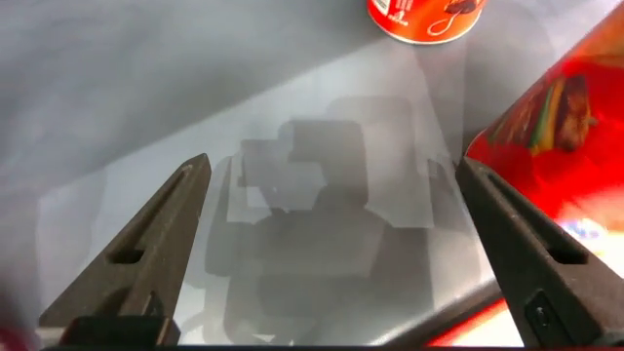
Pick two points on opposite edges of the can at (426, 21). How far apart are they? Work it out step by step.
Real span ≈ 5.3 cm
Edges: (374, 21), (476, 21)
Apparent span = 476 - 374 = 102 px
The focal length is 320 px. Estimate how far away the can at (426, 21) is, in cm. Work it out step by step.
Distance = focal length * real span / apparent span = 320 * 5.3 / 102 = 16.6 cm
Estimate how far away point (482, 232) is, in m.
0.11
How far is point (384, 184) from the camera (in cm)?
14.8
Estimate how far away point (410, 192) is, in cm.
14.5
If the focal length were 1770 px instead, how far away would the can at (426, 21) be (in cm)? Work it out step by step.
Distance = focal length * real span / apparent span = 1770 * 5.3 / 102 = 92.0 cm
